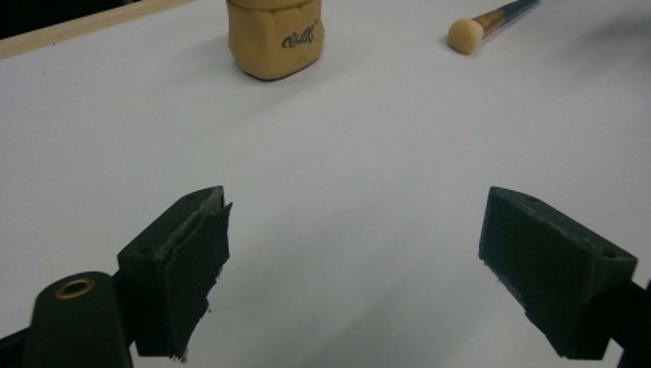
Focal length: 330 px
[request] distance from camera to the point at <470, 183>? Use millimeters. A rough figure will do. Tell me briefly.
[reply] 221 millimeters from the camera.
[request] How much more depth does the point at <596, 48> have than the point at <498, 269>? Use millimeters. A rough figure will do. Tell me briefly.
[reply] Just about 237 millimeters.
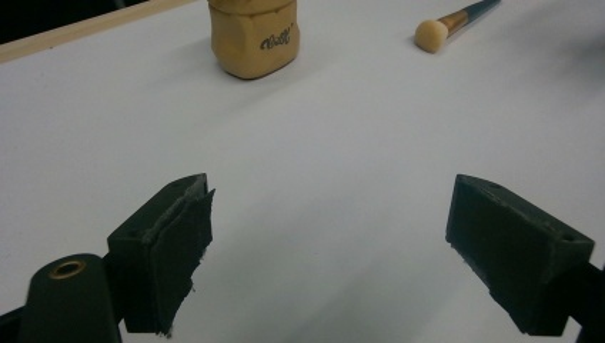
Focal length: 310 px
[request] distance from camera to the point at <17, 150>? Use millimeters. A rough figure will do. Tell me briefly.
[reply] 238 millimeters from the camera.
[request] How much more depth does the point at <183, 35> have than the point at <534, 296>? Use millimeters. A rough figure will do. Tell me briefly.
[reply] Just about 276 millimeters.
